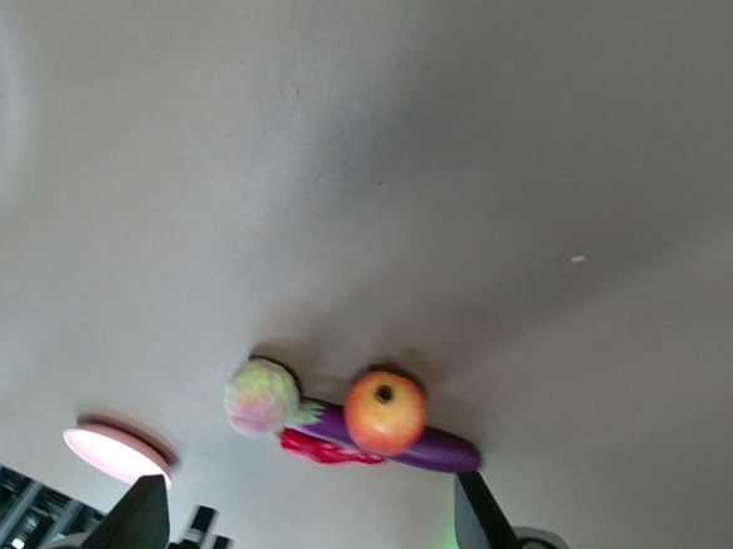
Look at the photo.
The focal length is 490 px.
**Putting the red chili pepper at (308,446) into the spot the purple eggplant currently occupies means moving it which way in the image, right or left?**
right

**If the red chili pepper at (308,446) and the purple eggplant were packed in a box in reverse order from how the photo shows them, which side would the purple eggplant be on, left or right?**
left

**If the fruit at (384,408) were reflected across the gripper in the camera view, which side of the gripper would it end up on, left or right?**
left

